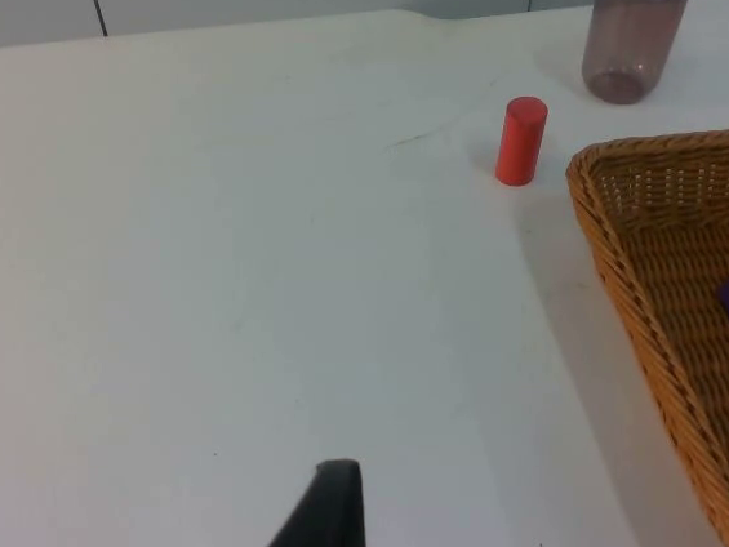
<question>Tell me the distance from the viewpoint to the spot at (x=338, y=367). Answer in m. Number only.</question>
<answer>0.489</answer>
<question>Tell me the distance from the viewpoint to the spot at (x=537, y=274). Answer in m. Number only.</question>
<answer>0.542</answer>
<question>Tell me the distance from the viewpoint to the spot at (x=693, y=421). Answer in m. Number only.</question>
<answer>0.405</answer>
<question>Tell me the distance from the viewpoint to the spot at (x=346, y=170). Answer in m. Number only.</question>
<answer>0.621</answer>
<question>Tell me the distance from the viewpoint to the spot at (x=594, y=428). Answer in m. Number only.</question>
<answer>0.456</answer>
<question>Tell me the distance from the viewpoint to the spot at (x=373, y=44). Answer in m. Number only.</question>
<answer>0.750</answer>
